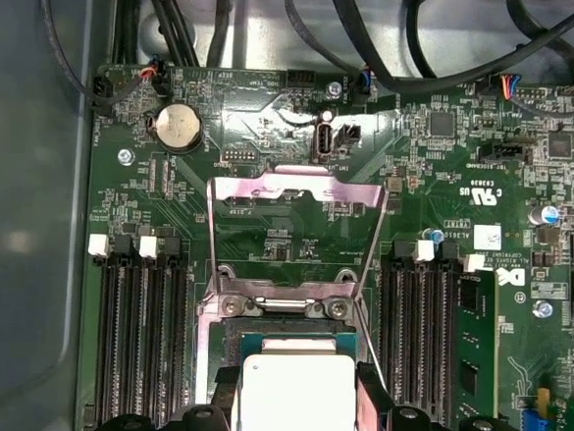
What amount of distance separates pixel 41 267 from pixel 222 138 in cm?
9.1

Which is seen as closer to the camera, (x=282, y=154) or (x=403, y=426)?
(x=403, y=426)

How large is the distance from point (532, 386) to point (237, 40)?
0.715ft

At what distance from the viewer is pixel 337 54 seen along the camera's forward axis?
0.199 metres

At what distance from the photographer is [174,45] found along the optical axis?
0.621ft

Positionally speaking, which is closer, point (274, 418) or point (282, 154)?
point (274, 418)

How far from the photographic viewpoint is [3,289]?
120mm

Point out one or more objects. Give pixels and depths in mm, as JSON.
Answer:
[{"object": "load plate", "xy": [277, 188], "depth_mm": 130}]

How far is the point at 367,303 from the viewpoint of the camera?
0.579ft

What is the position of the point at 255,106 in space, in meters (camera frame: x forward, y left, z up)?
(0.181, 0.015, 0.051)

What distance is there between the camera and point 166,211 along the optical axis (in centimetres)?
17.5

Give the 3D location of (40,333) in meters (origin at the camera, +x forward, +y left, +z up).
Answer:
(0.142, 0.093, -0.044)

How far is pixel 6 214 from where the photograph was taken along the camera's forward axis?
0.397 feet

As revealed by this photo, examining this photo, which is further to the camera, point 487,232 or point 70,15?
point 487,232

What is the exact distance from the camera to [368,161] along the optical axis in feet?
0.600

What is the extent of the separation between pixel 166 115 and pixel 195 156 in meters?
0.022

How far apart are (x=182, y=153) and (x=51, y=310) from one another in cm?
8.5

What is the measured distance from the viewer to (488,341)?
0.151 metres
